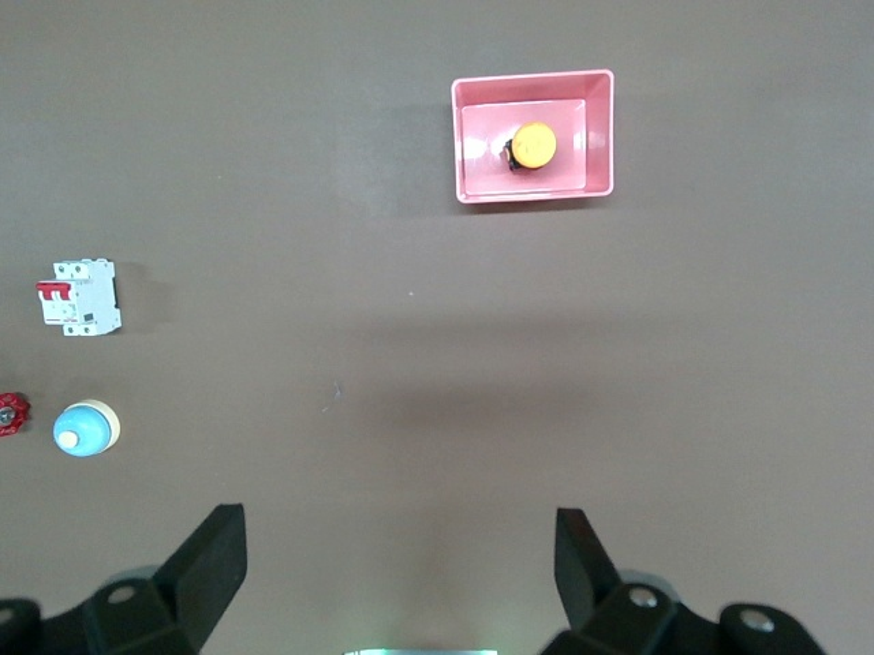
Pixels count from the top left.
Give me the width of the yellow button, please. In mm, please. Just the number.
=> 40
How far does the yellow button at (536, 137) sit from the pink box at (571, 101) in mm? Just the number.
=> 101
